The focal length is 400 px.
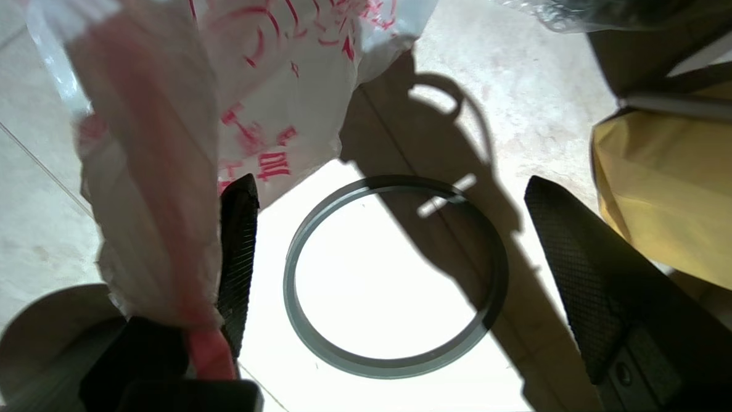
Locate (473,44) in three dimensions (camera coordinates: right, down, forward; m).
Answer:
(0.104, -0.156, 0.381)

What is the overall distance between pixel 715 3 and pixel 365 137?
0.321 meters

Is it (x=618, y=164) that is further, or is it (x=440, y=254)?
(x=440, y=254)

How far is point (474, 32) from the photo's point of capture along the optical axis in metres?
0.377

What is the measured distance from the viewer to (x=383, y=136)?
40.6 centimetres

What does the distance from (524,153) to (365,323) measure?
10.57 inches

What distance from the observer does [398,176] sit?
0.421 m

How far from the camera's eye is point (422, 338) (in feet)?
1.627

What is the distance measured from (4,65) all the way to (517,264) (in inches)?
21.93

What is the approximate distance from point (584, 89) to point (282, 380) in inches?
19.12

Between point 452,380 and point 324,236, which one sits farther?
point 452,380

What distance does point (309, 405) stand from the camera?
518 millimetres

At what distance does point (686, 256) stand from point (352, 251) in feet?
1.133

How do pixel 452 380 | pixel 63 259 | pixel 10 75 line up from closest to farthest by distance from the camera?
1. pixel 10 75
2. pixel 63 259
3. pixel 452 380

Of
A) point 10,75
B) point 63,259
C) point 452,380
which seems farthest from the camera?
point 452,380

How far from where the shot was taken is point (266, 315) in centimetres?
46.5

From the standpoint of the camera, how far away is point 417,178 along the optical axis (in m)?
0.422

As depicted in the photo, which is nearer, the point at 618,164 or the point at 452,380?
the point at 618,164

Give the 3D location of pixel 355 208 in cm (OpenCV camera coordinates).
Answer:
(-1.2, 0.2, 43.0)

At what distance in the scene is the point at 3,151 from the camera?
1.243 feet

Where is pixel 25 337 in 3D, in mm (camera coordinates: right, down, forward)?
(-401, 155, 462)

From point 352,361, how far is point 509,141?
32.0 cm

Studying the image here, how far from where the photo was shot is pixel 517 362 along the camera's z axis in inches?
20.56
